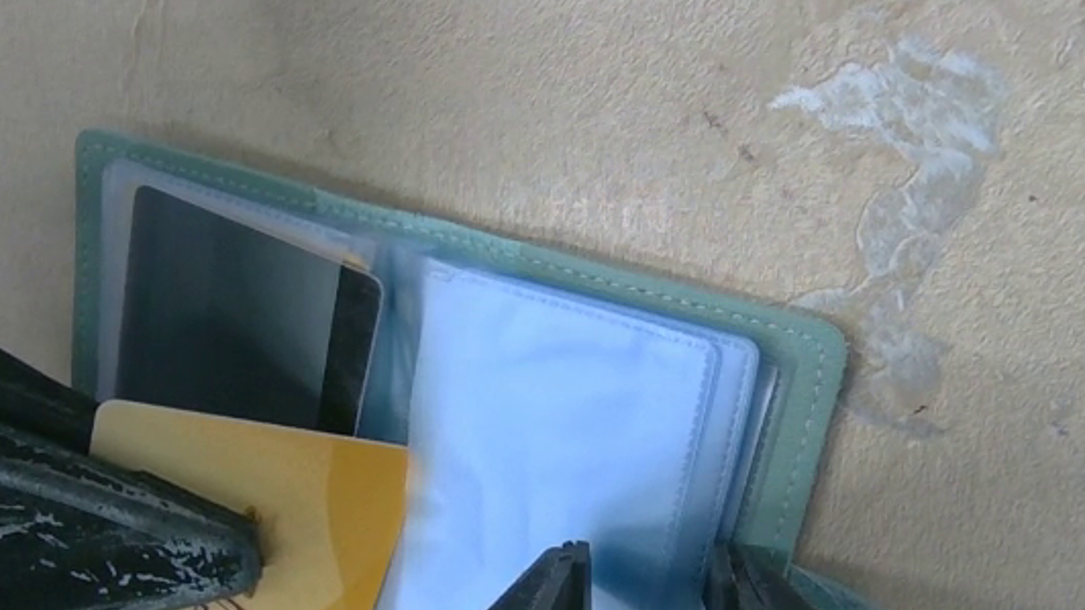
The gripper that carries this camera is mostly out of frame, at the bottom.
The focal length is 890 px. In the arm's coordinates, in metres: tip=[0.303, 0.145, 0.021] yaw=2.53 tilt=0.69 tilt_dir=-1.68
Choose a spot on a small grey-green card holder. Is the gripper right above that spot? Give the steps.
Small grey-green card holder: pixel (337, 225)
Spot straight below the gripper: (672, 564)
Error right in the picture ≈ -0.067 m
Error up in the picture ≈ 0.059 m
Picture right, in the arm's axes = (cos(yaw), sin(yaw)) = (cos(2.53), sin(2.53)) = (-0.819, 0.574)
Picture up, in the arm's axes = (-sin(yaw), cos(yaw)) = (-0.574, -0.819)
Move = error right · picture right + error up · picture up = -0.067 · (-0.819, 0.574) + 0.059 · (-0.574, -0.819) = (0.021, -0.087) m
Goal = tip + move = (0.303, 0.145) + (0.021, -0.087) = (0.324, 0.058) m
Length of the move = √(0.021² + (-0.087)²) = 0.089 m
Lined up (within 0.02 m)? 0.089 ≥ 0.02, so no
